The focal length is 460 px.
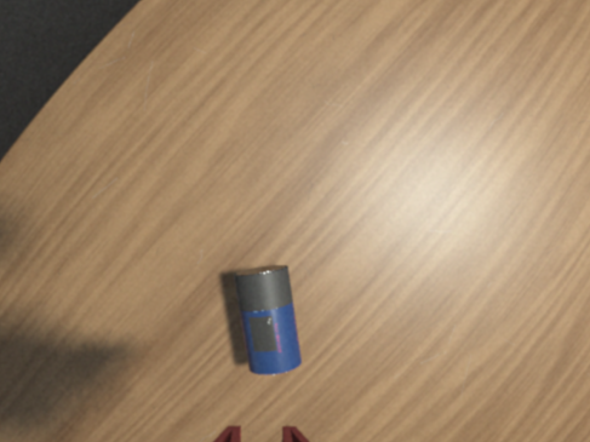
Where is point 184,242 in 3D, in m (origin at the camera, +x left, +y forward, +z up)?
(0.070, 0.286, -0.014)

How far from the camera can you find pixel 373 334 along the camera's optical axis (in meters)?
0.29

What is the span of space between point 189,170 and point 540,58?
0.27m

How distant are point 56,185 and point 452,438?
334 mm

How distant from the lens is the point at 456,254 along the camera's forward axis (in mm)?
298

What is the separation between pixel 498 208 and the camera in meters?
0.30

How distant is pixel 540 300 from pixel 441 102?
0.16 metres

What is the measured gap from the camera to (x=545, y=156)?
0.30 meters

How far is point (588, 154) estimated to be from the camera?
0.30m

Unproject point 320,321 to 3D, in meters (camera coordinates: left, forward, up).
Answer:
(-0.017, 0.293, -0.065)

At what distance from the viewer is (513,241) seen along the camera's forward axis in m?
0.30

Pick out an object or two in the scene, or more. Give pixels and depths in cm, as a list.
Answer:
- battery (268, 320): 25.8 cm

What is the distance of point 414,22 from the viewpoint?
11.51 inches

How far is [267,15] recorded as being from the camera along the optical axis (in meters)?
0.29
